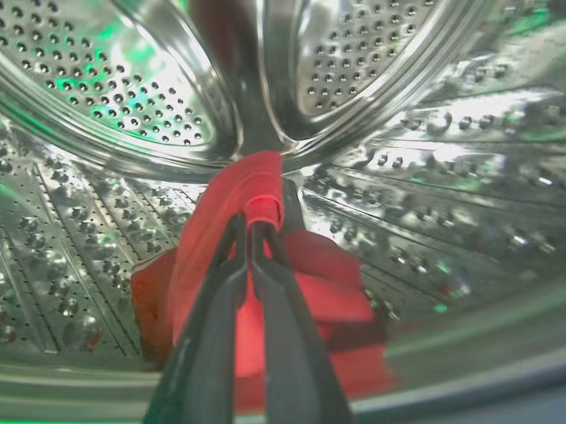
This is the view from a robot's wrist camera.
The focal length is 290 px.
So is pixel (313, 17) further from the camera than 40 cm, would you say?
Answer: no
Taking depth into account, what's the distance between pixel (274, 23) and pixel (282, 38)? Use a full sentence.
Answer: Pixel (274, 23) and pixel (282, 38) are 1.6 cm apart.
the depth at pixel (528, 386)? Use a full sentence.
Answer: The camera's distance to pixel (528, 386) comes out to 11.3 cm.
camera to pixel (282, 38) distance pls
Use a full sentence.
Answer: Pixel (282, 38) is at a depth of 29.0 cm.
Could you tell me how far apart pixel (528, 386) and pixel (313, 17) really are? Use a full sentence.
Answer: Pixel (528, 386) and pixel (313, 17) are 31.7 cm apart.
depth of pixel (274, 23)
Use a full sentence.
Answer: The depth of pixel (274, 23) is 27.9 cm.
